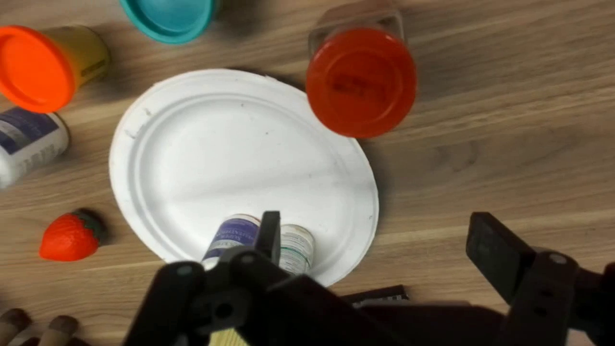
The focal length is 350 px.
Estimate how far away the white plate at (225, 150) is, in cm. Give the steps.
Actual size ≈ 20.6 cm
Opposite edges: (110, 152), (376, 192)
Size in pixels = √((376 - 110)² + (192 - 152)²) = 269 px
Distance from the camera = focal length × actual size / size in pixels = 350 × 20.6 / 269 = 26.8 cm
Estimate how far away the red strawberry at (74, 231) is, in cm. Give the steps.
Actual size ≈ 4.6 cm
Opposite edges: (60, 261), (84, 213)
Size in pixels = √((84 - 60)² + (261 - 213)²) = 54 px
Distance from the camera = focal length × actual size / size in pixels = 350 × 4.6 / 54 = 29.8 cm
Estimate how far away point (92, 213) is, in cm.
33.9
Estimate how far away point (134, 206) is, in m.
0.300
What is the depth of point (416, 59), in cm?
23.2
